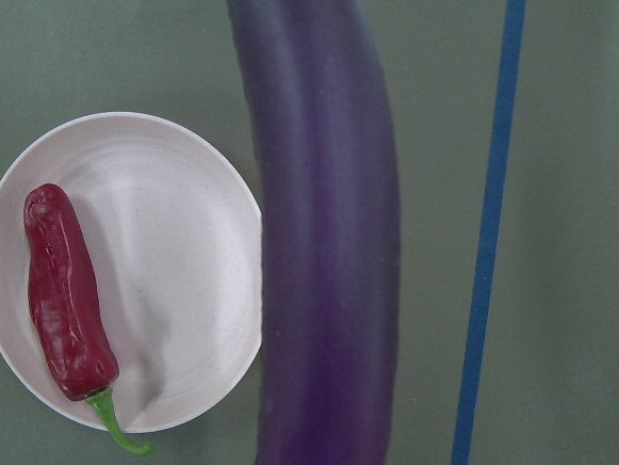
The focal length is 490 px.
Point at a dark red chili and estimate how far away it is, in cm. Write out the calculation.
Position in the image: (63, 290)
Edge pixels: (30, 192), (106, 425)
Size in the image = sqrt((106 - 30)^2 + (425 - 192)^2) = 245 px
Actual size ≈ 15.9 cm
Distance from the camera = focal length * actual size / size in the image = 490 * 15.9 / 245 = 31.8 cm
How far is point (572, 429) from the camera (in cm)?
29.1
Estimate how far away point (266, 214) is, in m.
0.094
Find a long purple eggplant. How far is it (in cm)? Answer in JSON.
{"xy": [307, 53], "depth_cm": 8.6}
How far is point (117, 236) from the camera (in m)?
0.336
